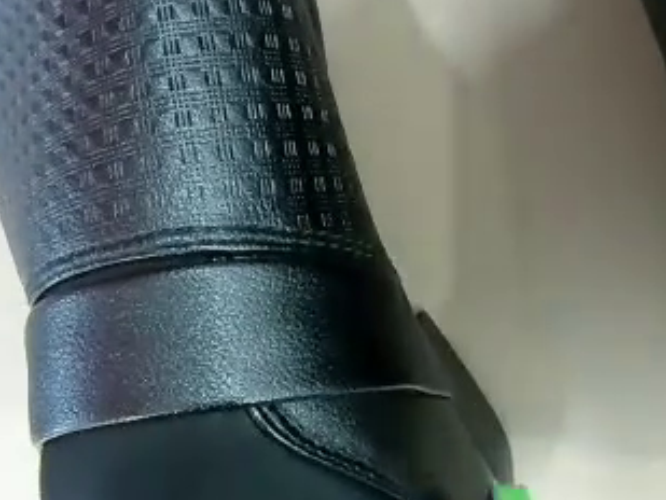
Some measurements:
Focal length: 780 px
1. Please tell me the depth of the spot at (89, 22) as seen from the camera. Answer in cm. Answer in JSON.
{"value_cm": 13.2}
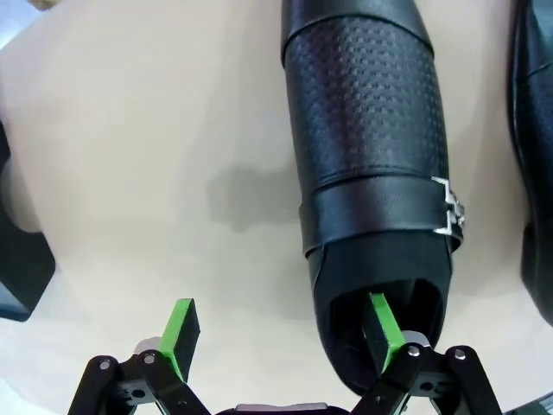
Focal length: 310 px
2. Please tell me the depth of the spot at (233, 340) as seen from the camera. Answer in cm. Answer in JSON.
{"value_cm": 27.2}
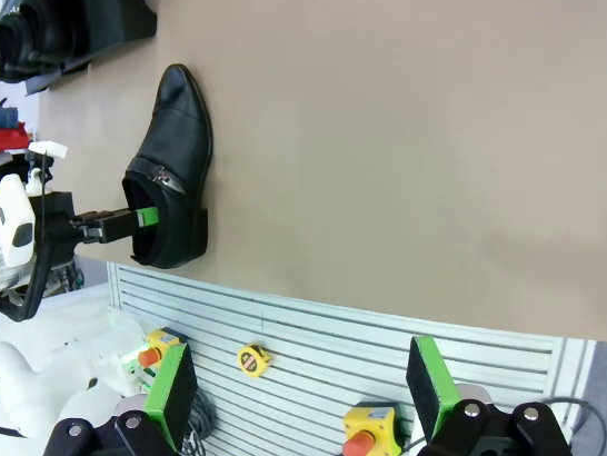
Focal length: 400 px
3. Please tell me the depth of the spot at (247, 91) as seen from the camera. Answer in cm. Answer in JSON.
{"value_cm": 47.6}
